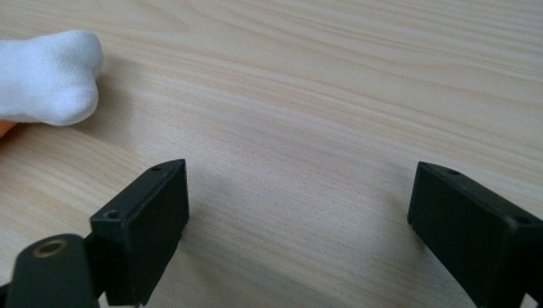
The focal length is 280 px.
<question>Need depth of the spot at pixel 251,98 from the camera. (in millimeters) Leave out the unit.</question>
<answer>129</answer>
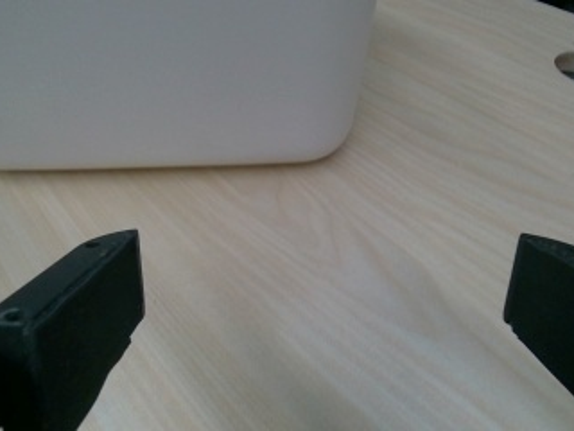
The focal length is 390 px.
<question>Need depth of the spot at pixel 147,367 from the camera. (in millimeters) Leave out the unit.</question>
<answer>175</answer>
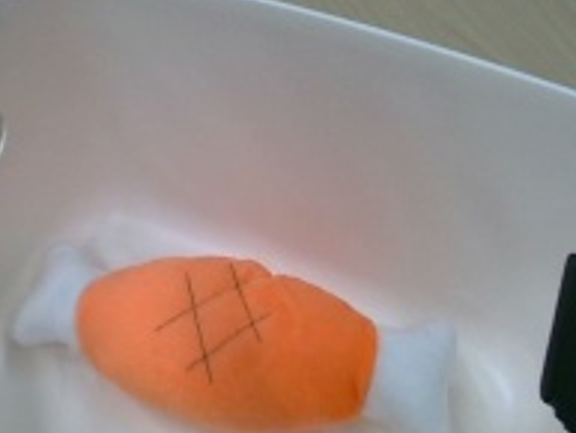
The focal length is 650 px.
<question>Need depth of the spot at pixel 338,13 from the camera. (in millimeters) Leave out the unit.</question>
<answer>472</answer>
